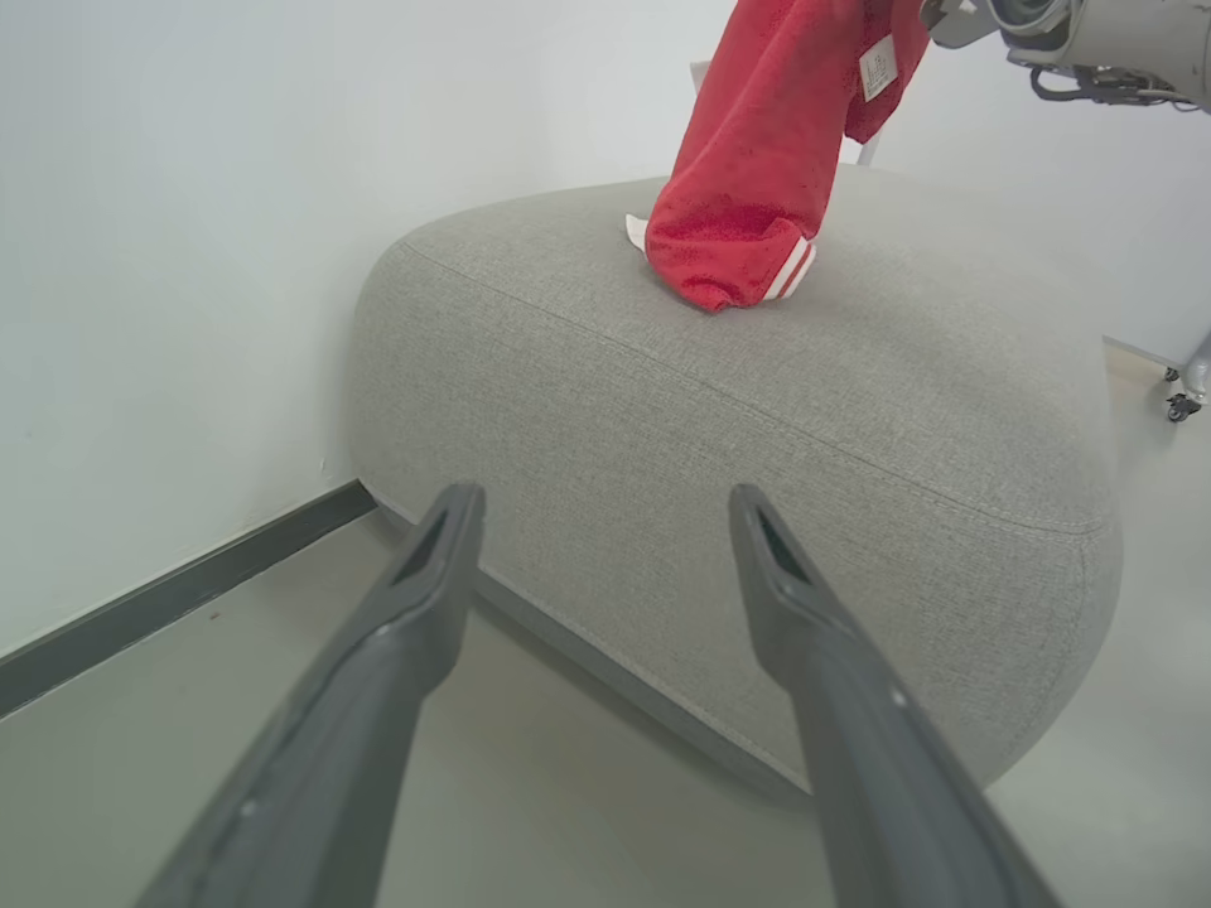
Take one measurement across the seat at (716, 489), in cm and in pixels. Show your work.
True size ≈ 51.6 cm
Opposite edges: (390, 514), (1112, 459)
Size in pixels = √((1112 − 390)² + (514 − 459)²) = 724 px
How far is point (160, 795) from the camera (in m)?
0.430
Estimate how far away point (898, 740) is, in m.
0.078
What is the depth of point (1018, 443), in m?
0.340
